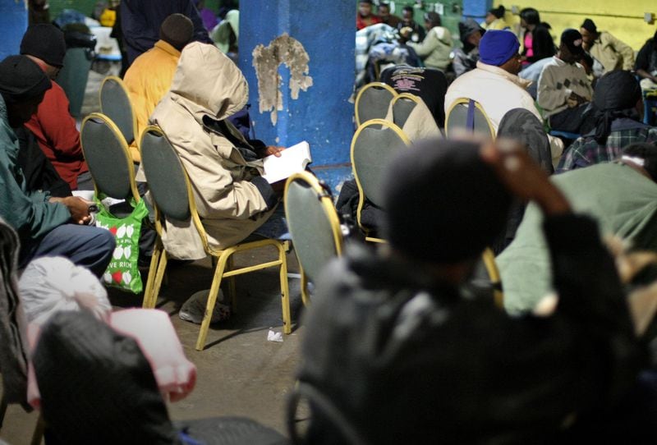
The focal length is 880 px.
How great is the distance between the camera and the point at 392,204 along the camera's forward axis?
1.31 m

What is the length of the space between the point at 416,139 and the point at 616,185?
6.62 ft

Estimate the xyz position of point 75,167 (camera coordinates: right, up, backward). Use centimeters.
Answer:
(-131, 28, -458)

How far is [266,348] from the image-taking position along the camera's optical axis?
12.4 ft

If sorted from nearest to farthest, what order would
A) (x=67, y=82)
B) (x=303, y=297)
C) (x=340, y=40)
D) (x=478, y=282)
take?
(x=478, y=282), (x=303, y=297), (x=340, y=40), (x=67, y=82)

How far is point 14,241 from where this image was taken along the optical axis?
7.20 feet

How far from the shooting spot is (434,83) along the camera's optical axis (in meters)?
5.84

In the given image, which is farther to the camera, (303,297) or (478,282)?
(303,297)

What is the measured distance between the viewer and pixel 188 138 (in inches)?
144

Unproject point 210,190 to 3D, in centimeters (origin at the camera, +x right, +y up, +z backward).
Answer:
(-48, 13, -360)

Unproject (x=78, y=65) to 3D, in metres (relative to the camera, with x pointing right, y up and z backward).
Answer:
(-2.69, 1.69, -9.50)

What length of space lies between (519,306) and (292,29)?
3.88 metres

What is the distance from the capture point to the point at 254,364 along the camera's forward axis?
11.8 feet

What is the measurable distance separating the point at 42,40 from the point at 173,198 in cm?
144

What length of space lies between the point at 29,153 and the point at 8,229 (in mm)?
1669

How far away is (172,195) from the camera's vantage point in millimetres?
3689

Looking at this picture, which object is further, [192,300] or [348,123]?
[348,123]

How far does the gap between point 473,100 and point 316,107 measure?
5.50 feet

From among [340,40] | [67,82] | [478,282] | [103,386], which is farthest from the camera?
[67,82]

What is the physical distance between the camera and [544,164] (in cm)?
362

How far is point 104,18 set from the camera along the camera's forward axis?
42.7ft

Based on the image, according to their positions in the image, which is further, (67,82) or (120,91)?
(67,82)

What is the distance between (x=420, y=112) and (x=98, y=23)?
9586 mm
